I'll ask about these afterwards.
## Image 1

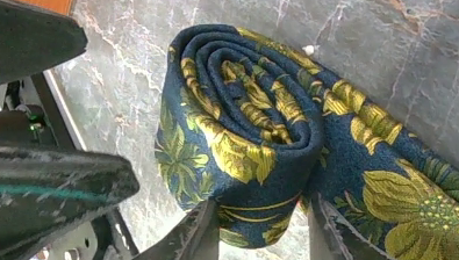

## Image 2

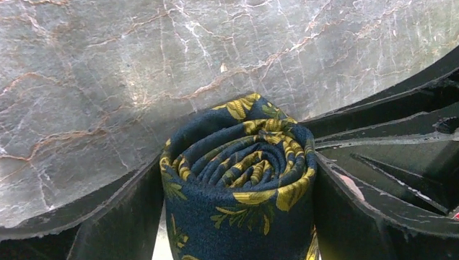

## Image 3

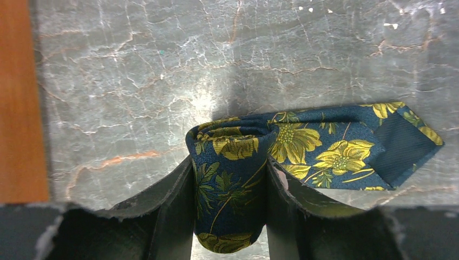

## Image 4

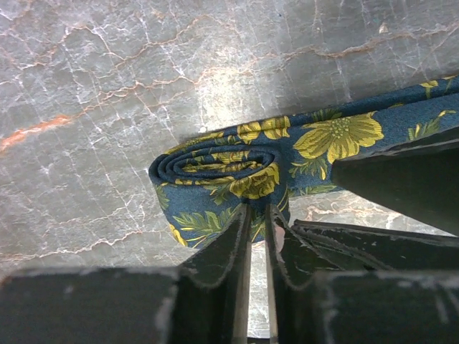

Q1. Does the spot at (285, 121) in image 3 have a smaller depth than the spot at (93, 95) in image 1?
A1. Yes

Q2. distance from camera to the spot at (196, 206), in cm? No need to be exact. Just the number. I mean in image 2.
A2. 11

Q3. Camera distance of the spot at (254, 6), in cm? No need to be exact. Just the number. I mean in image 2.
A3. 17

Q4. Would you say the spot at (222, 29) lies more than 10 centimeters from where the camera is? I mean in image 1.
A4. Yes

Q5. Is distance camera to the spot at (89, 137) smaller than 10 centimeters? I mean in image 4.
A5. No

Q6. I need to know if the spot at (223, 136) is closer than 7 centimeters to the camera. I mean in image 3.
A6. No

